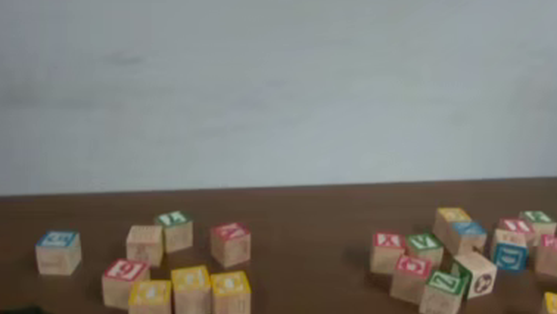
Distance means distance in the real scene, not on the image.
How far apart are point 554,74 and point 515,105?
0.238 feet

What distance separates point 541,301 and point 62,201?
54.8cm

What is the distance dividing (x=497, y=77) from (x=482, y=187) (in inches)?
6.35

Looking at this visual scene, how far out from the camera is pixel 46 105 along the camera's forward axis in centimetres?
57.3

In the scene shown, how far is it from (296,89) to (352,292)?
27.9cm

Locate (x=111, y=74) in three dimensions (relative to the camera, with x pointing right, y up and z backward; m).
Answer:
(-0.197, 0.098, -0.573)

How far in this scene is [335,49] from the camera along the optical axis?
0.610 metres

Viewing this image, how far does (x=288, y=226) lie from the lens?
0.565 metres

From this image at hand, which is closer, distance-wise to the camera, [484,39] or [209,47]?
[209,47]

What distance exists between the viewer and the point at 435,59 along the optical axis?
640mm

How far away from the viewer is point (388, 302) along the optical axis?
0.439 meters

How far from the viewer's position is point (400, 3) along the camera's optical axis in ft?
1.980

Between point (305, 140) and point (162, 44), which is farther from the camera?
point (305, 140)

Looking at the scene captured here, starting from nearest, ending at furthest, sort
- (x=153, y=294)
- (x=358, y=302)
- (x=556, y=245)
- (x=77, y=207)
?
(x=153, y=294), (x=358, y=302), (x=556, y=245), (x=77, y=207)

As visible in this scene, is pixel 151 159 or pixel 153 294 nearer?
pixel 153 294

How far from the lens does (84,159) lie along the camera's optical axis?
60.6cm

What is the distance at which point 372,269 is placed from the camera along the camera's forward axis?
48.4 centimetres

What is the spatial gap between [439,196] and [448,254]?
0.504 feet

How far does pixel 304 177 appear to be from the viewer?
2.202 ft

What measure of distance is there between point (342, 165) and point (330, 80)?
0.412 feet

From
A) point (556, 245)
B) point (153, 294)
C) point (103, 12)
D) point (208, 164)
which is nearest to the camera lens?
point (153, 294)

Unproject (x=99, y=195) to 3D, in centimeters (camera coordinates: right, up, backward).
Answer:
(-22.8, -4.9, -61.7)

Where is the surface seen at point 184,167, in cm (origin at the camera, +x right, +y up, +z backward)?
(-12.2, -1.4, -63.3)
